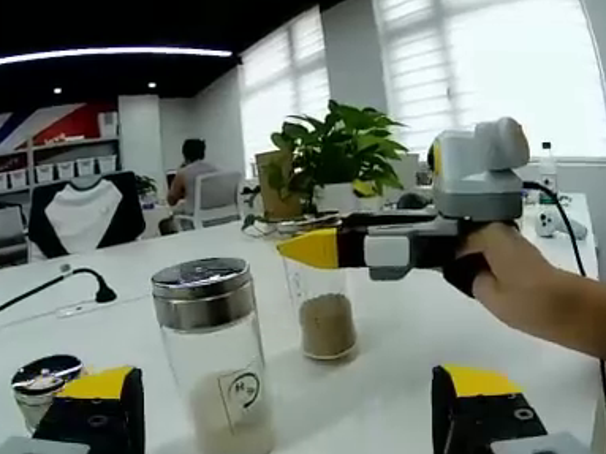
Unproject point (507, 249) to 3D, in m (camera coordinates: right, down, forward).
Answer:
(0.138, 0.015, 0.194)

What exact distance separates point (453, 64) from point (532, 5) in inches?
30.72

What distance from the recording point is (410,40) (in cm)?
220.1

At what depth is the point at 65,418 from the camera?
64 mm

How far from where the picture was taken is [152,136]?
4.599m

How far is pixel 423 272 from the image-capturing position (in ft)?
1.598

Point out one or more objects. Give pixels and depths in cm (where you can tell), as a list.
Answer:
- seated person [193,177]: 257.0 cm
- potted plant [337,158]: 85.6 cm
- taller glass jar [214,358]
- curved light strip [11,60]

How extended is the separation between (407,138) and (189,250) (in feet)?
6.839

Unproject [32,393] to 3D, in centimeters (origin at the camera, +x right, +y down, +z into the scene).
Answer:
(-11.7, 7.3, 9.5)

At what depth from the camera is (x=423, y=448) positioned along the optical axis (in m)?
0.160

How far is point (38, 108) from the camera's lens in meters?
3.619

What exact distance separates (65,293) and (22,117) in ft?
16.720

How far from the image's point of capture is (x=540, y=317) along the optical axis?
178 millimetres

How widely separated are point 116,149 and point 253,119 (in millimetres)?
2146

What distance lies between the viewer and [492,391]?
0.082 meters

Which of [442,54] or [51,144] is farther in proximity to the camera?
[51,144]

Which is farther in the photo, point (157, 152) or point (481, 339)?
point (157, 152)

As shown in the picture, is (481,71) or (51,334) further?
(481,71)
